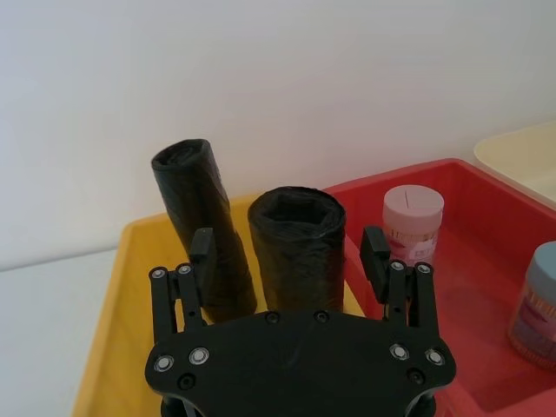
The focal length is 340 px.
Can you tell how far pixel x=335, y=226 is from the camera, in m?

about 0.155 m

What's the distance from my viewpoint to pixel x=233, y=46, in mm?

about 324 mm

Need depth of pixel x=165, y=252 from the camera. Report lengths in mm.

about 386 mm

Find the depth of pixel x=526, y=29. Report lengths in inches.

about 16.1 in

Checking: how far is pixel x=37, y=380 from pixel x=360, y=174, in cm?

about 39.6 cm

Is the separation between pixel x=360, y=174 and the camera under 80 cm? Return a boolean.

true

